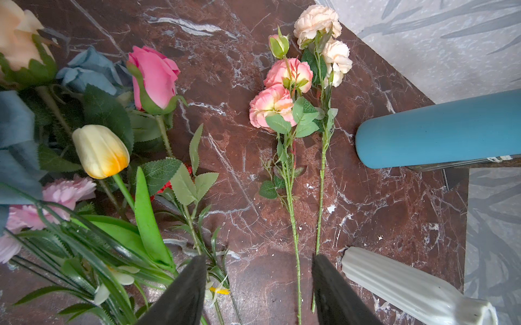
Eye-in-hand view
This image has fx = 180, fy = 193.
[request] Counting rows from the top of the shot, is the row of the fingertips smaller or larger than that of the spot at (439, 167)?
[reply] larger
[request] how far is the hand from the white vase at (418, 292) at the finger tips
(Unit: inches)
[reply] around 11.1 in
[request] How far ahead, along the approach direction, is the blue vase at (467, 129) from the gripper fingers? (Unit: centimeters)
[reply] around 17.0 cm
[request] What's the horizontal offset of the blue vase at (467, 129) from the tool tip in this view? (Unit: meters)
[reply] right 0.275 m
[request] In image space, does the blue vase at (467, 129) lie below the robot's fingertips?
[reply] no
